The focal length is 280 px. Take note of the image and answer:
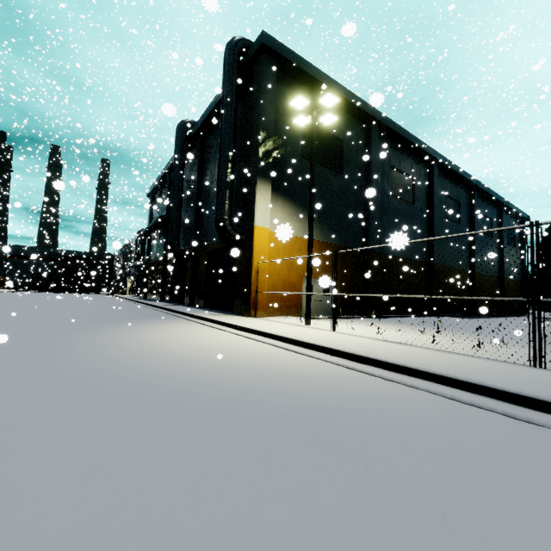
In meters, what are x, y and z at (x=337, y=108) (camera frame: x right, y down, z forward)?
(4.52, -12.06, 19.94)

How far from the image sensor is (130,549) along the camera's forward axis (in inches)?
63.2

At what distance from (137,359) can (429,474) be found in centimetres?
562

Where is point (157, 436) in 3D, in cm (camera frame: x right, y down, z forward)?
(-122, 167, 284)

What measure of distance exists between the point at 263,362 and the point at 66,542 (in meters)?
4.60

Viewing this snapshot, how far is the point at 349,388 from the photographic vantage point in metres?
4.63

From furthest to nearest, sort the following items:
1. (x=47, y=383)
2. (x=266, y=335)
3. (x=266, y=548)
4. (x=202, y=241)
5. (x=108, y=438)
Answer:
1. (x=202, y=241)
2. (x=266, y=335)
3. (x=47, y=383)
4. (x=108, y=438)
5. (x=266, y=548)

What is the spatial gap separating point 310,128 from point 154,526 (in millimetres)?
20468

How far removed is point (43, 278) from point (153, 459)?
231ft

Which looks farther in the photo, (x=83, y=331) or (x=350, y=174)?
(x=350, y=174)

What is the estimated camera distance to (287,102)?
17203 mm

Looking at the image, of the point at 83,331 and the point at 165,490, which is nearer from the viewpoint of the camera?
the point at 165,490

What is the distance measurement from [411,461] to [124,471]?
2549mm

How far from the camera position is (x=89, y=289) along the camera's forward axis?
59562 mm

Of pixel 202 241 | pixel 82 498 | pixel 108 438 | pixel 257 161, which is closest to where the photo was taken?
pixel 82 498

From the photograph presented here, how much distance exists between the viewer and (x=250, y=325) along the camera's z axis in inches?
420

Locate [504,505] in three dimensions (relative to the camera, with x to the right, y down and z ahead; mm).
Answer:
(1727, 1734, 2074)

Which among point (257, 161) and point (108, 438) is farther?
point (257, 161)

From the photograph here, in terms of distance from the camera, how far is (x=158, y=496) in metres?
2.03

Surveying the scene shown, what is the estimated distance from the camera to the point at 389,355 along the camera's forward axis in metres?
6.14

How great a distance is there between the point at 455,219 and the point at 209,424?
35.8m

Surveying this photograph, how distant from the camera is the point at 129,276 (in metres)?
52.3

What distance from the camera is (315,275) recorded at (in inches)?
714
